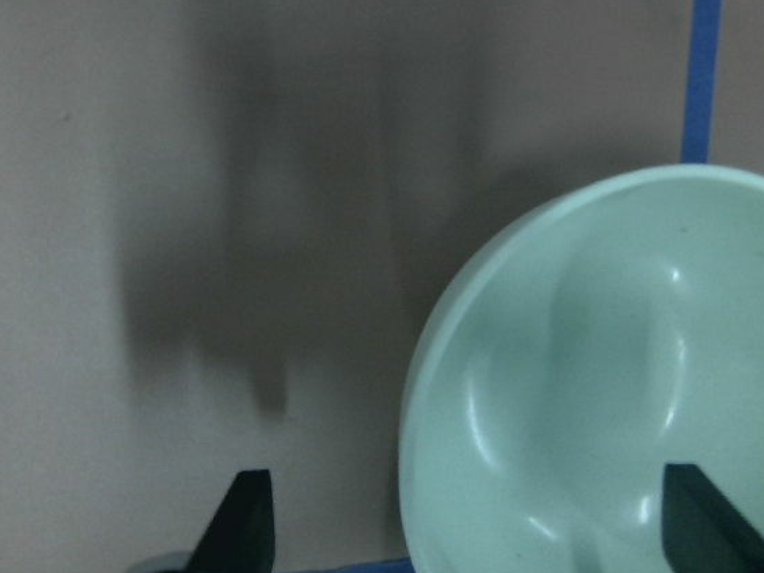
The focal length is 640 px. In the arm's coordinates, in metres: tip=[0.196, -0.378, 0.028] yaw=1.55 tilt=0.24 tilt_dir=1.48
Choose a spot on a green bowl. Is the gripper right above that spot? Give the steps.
Green bowl: pixel (655, 318)
Spot straight below the gripper: (446, 455)
Error right in the picture ≈ 0.072 m
Error up in the picture ≈ 0.031 m
Picture right, in the arm's axes = (cos(yaw), sin(yaw)) = (cos(1.55), sin(1.55)) = (0.021, 1.000)
Picture up, in the arm's axes = (-sin(yaw), cos(yaw)) = (-1.000, 0.021)
Move = error right * picture right + error up * picture up = 0.072 * (0.021, 1.000) + 0.031 * (-1.000, 0.021) = (-0.029, 0.073) m
Goal = tip + move = (0.196, -0.378) + (-0.029, 0.073) = (0.167, -0.305) m
Distance to move = sqrt((-0.029)^2 + 0.073^2) = 0.079 m
Lined up (within 0.02 m)? 0.079 >= 0.02, so no
